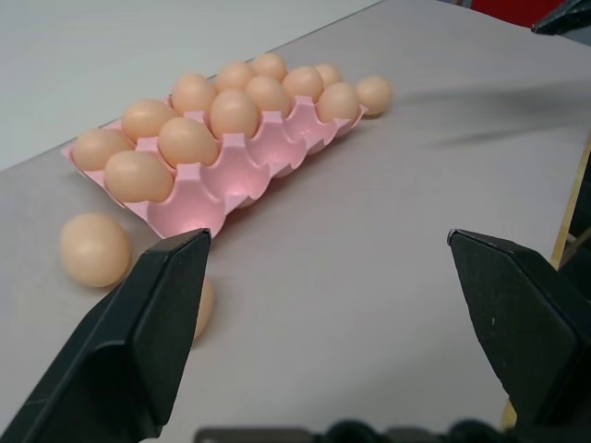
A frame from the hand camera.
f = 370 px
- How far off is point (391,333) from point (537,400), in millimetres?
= 155
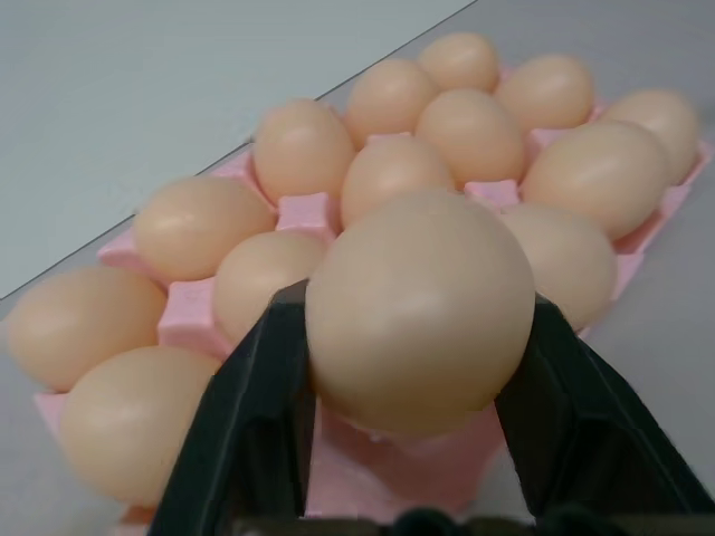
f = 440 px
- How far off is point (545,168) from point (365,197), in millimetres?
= 59
